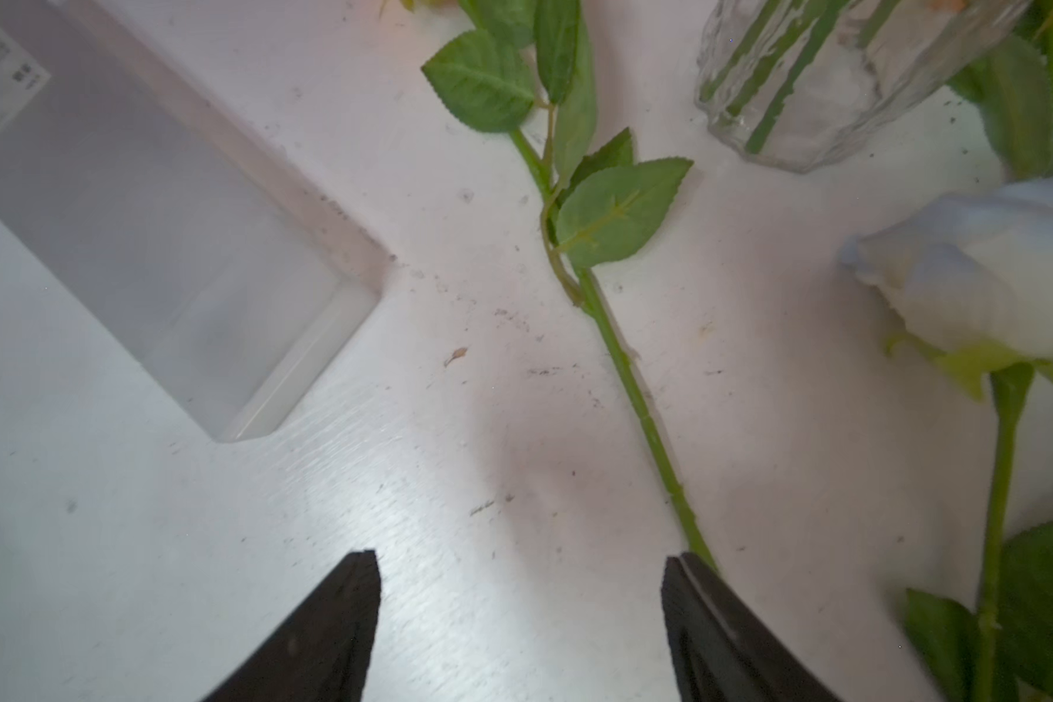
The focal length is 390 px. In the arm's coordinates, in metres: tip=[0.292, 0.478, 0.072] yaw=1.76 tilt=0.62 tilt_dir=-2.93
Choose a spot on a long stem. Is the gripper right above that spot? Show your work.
Long stem: pixel (592, 299)
Spot straight below the gripper: (533, 514)
Error right in the picture ≈ 0.023 m
Error up in the picture ≈ 0.079 m
Picture right, in the arm's axes = (cos(yaw), sin(yaw)) = (cos(1.76), sin(1.76)) = (-0.188, 0.982)
Picture up, in the arm's axes = (-sin(yaw), cos(yaw)) = (-0.982, -0.188)
Move = error right × picture right + error up × picture up = 0.023 × (-0.188, 0.982) + 0.079 × (-0.982, -0.188) = (-0.082, 0.008) m
Target = tip + move = (0.292, 0.478) + (-0.082, 0.008) = (0.210, 0.486) m
Distance to move = √((-0.082)² + 0.008²) = 0.082 m
Lined up (within 0.02 m)? 0.082 ≥ 0.02, so no
